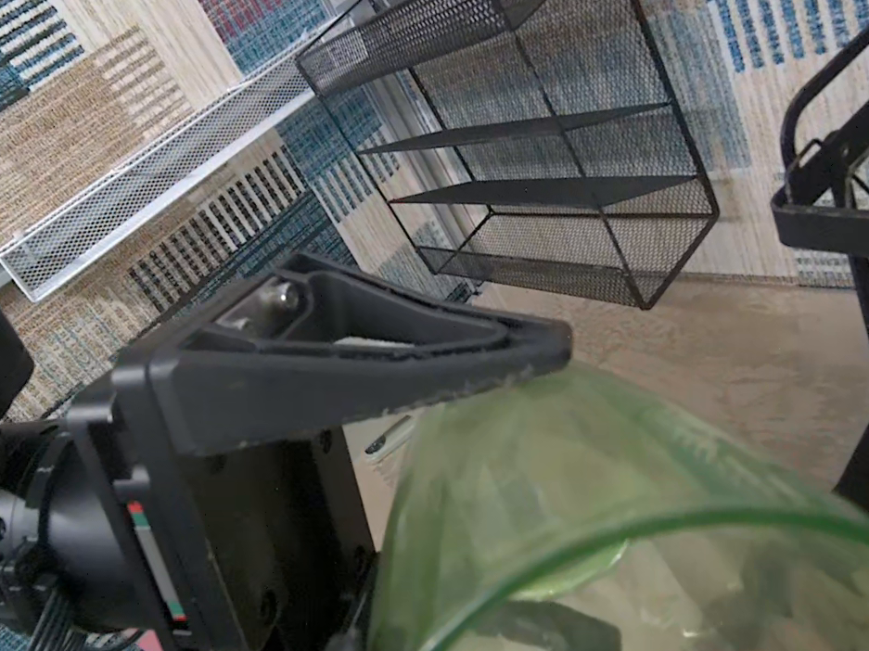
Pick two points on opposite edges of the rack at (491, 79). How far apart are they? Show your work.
Physical span ~ 31.9 cm
Edge pixels: (391, 208), (660, 60)
Span in pixels = sqrt((660 - 391)**2 + (208 - 60)**2) = 307 px
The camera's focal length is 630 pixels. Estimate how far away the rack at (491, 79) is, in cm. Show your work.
Depth = focal length * physical span / span in pixels = 630 * 31.9 / 307 = 65.5 cm
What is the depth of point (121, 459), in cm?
14.0
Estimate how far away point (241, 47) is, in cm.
76.3
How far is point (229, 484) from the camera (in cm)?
14.3
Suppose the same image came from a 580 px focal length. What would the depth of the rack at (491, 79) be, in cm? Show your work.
Depth = focal length * physical span / span in pixels = 580 * 31.9 / 307 = 60.3 cm
